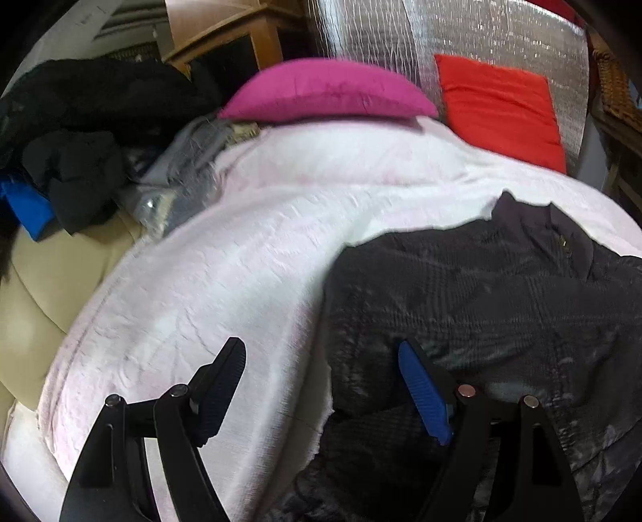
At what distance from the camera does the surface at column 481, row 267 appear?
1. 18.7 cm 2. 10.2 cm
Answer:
1. 18.7 cm
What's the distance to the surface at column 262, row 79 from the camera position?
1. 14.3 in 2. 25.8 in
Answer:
1. 14.3 in
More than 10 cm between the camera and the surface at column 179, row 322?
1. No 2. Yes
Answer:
2. Yes
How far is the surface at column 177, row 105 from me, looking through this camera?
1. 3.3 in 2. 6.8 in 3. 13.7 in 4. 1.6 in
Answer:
3. 13.7 in
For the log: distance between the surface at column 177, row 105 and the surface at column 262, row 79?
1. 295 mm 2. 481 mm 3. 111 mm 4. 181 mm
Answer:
4. 181 mm
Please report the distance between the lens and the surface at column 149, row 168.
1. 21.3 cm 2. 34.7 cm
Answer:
2. 34.7 cm
